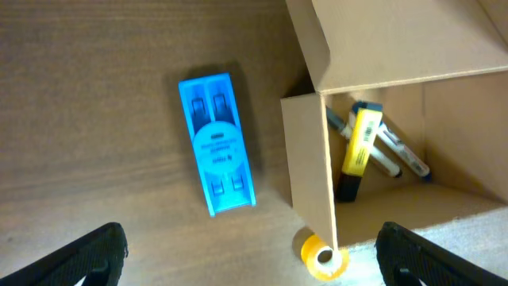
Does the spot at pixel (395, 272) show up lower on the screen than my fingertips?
Yep.
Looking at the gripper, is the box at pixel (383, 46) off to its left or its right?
Right.
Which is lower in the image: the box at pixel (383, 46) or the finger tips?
The finger tips.
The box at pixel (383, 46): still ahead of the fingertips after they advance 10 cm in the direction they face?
Yep.
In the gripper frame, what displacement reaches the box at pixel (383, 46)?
Right by 11.1 cm, up by 5.0 cm, forward by 16.3 cm.
